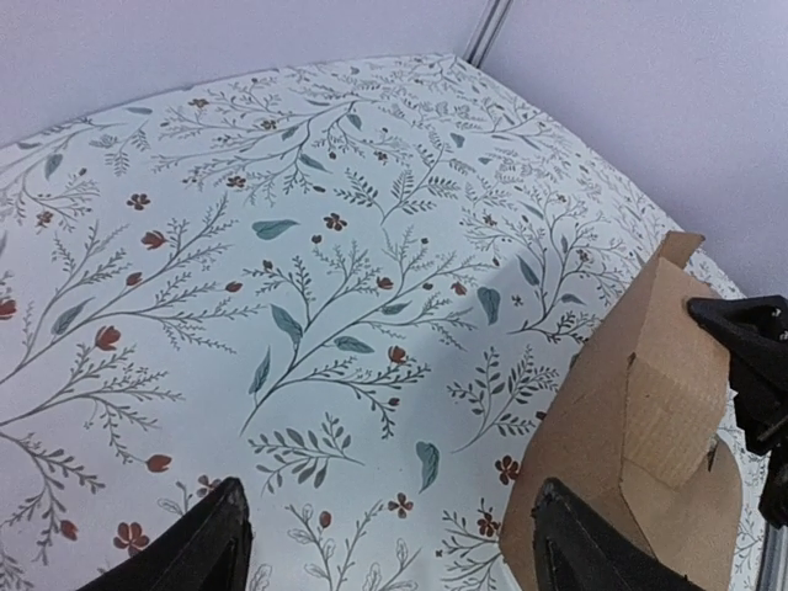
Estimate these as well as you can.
Compute the distance between the fingertips and the cardboard at (x=663, y=399). I need it in cm. Reply in plain English. Straight-line range from the fingertips to the cardboard at (x=663, y=399): 13.2 centimetres.
